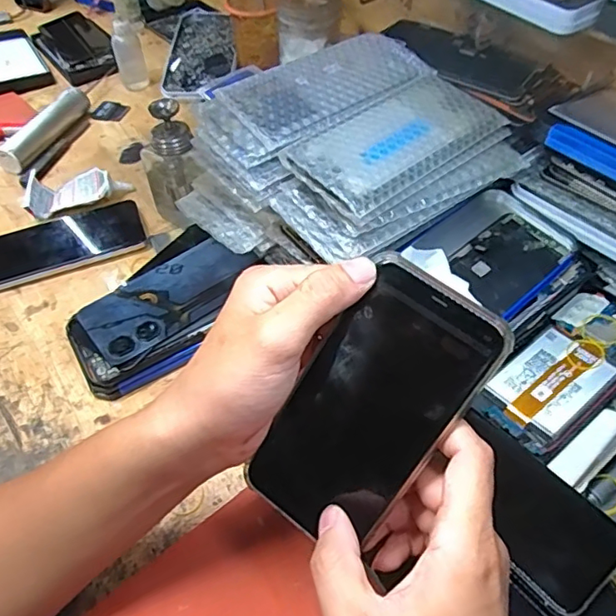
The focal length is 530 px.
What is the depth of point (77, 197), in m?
0.57
